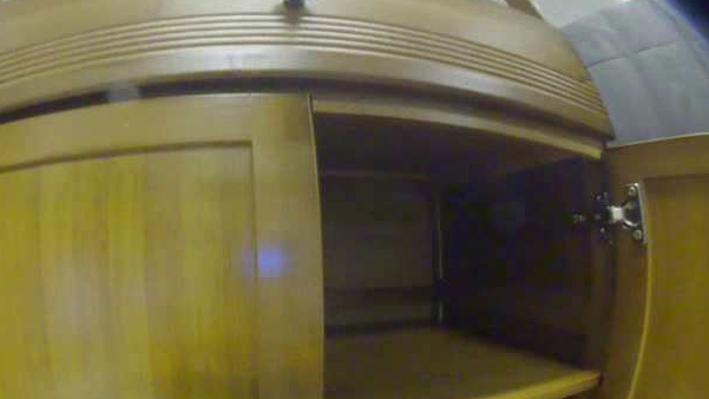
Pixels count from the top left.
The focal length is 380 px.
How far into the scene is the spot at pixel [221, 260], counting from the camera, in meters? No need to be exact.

0.18 m

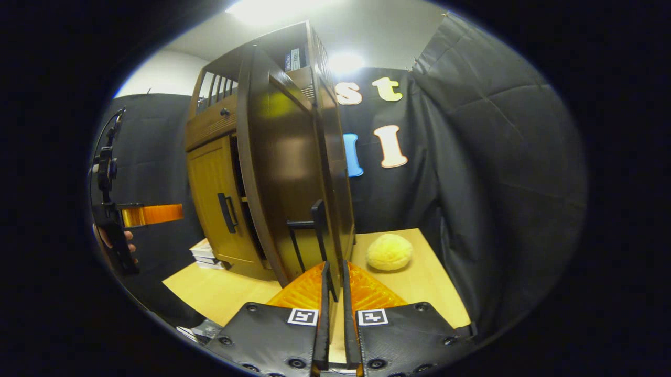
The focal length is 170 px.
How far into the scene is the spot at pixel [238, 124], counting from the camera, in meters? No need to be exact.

0.10 m

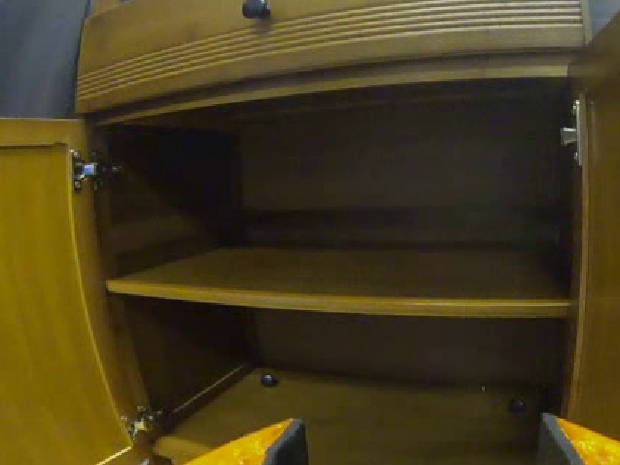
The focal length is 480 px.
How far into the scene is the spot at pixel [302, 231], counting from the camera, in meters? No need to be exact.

0.80 m

